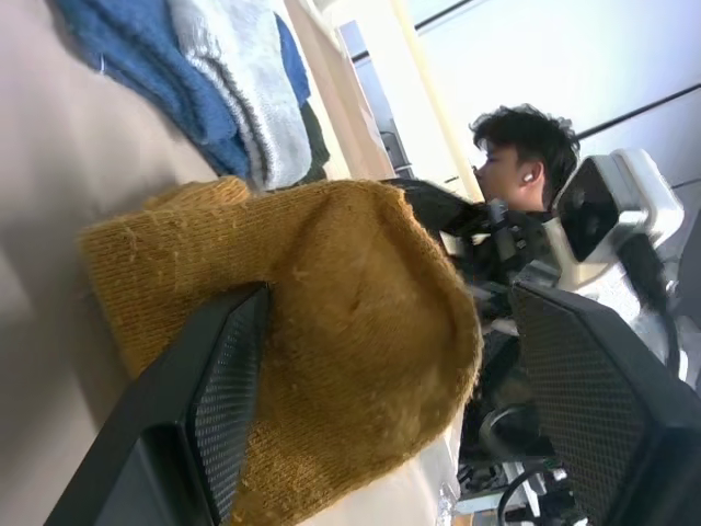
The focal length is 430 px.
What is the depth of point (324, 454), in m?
0.102
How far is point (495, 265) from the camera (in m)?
0.226
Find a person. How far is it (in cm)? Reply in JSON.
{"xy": [526, 153], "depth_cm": 93.4}
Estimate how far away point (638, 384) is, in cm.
6.1
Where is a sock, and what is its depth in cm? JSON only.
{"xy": [330, 330], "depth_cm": 10.3}
